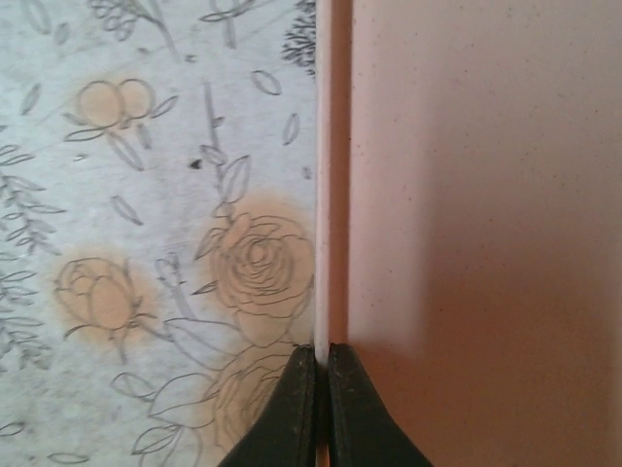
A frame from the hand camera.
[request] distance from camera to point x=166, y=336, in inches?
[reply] 3.7 inches
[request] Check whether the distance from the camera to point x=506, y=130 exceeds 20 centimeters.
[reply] No
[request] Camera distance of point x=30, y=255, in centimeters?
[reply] 8.6 centimeters
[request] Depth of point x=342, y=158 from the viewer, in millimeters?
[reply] 92 millimeters
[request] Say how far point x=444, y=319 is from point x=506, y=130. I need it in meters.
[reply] 0.051 meters
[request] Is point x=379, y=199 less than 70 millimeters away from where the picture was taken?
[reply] No
